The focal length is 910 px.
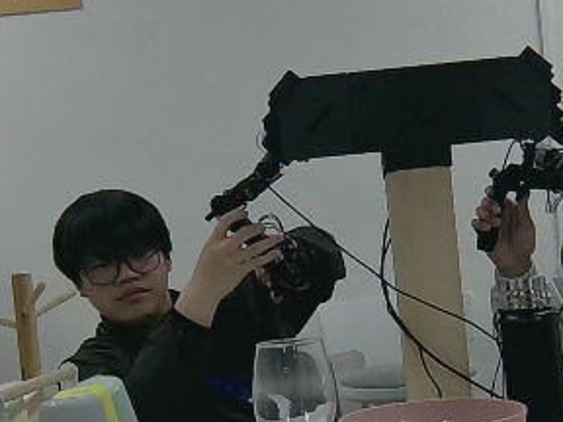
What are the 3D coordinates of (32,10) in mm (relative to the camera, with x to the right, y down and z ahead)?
(-710, -567, 2718)

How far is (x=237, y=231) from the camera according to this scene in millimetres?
1346

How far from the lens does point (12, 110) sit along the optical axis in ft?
8.851

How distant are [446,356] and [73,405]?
2.120ft

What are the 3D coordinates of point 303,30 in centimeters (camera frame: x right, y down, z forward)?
(6.7, -51.9, 269.7)

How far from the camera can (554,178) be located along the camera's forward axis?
1.392 meters

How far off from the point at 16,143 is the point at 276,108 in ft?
4.967

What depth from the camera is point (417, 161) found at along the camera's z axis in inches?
53.06

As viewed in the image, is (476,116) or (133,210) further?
(133,210)

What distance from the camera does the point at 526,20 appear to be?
105.14 inches

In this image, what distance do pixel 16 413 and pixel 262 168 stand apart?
0.616 metres

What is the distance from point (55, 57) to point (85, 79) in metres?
0.103

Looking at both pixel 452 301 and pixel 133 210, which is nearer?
pixel 452 301

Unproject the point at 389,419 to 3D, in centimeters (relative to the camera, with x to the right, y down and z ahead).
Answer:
(12.1, 23.2, 99.6)

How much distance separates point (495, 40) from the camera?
267.3cm

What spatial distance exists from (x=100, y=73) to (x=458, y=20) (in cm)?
104.3

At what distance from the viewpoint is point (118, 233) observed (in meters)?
1.593

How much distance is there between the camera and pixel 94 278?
1599mm

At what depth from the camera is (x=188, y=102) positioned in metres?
2.690

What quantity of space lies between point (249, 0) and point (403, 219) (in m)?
1.522
